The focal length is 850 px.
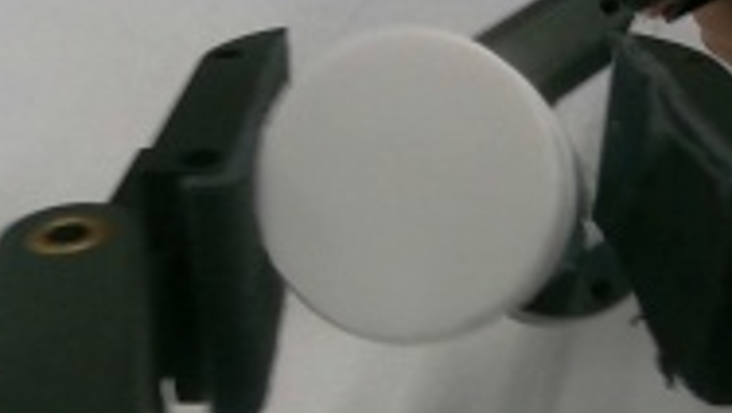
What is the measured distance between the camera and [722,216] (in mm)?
81

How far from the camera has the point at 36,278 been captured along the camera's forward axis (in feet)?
0.245

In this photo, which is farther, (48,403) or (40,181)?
(40,181)

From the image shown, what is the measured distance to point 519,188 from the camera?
3.46 inches

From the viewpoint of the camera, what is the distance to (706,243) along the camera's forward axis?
85 mm

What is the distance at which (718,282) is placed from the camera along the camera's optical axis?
0.083m

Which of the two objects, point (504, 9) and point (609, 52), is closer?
point (609, 52)

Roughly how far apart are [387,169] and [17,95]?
162mm

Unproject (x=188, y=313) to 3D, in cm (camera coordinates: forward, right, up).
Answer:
(8.6, -1.8, -1.1)

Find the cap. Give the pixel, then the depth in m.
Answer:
(414, 185), 0.089 m

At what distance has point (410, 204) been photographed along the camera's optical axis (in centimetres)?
8.9

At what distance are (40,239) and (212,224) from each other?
1.6cm

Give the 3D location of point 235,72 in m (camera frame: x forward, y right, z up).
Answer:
(0.105, -0.016, 0.017)

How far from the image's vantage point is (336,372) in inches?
7.59

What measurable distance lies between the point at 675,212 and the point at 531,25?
5.0 cm

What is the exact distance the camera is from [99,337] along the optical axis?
68 mm

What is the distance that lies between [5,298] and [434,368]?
13.9cm

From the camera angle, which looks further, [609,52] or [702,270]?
[609,52]
